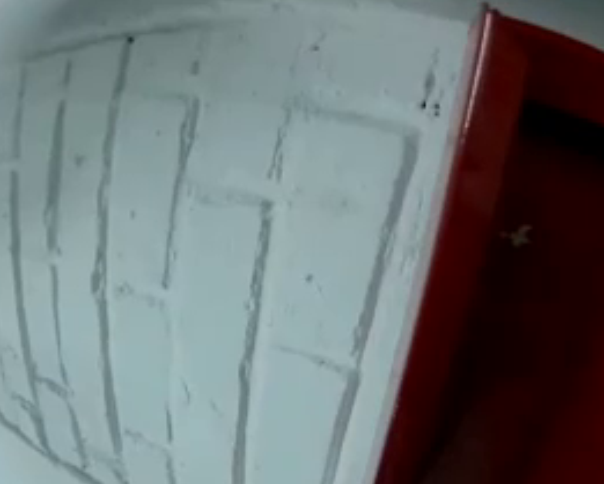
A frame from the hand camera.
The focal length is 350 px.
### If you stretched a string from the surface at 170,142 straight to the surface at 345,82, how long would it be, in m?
0.104

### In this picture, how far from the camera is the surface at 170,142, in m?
0.212

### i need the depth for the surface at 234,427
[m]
0.210

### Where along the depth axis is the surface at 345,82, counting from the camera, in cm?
16.9

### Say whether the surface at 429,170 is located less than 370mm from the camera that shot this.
Yes

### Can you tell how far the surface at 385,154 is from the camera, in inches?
6.4

